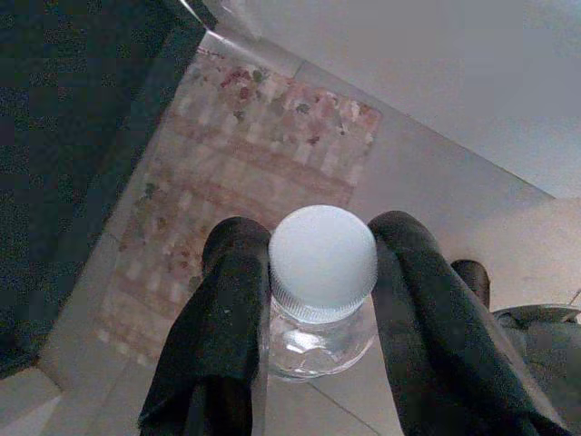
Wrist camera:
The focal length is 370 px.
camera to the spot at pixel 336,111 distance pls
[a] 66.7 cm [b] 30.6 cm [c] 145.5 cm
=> [a] 66.7 cm
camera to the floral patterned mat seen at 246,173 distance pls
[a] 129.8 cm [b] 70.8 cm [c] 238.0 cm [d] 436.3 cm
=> [b] 70.8 cm
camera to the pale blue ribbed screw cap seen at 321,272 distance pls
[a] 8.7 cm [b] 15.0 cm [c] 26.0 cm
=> [a] 8.7 cm
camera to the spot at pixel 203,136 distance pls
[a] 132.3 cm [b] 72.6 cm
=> [b] 72.6 cm
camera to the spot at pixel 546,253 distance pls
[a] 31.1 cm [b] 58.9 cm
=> [b] 58.9 cm
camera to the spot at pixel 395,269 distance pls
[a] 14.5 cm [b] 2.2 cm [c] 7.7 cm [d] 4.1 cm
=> [c] 7.7 cm
